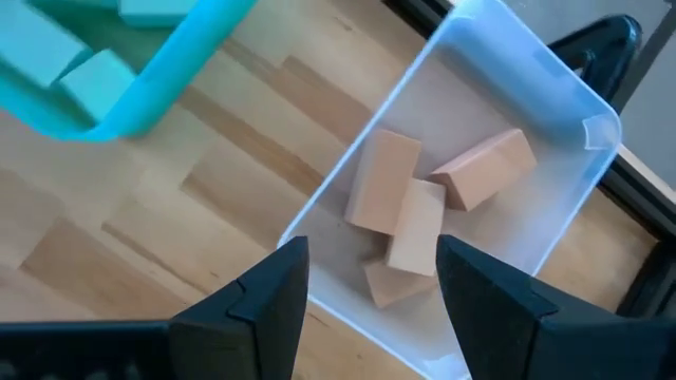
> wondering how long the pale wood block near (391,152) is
5.9 cm
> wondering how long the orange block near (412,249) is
5.8 cm
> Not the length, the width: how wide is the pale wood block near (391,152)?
3.2 cm
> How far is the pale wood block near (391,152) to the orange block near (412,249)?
6.2 cm
